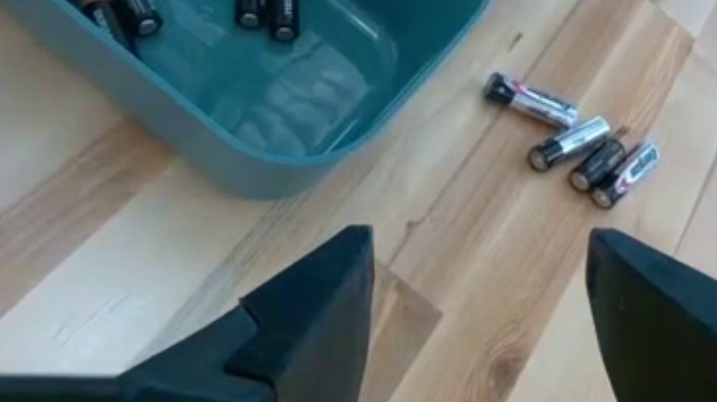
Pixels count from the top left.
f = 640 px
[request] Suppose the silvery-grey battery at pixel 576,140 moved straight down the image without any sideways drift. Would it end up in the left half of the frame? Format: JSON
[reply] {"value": "no"}
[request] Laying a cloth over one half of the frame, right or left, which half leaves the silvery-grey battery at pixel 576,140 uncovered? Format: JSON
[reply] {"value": "left"}
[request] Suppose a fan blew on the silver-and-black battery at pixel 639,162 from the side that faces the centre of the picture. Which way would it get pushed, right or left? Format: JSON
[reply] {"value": "right"}
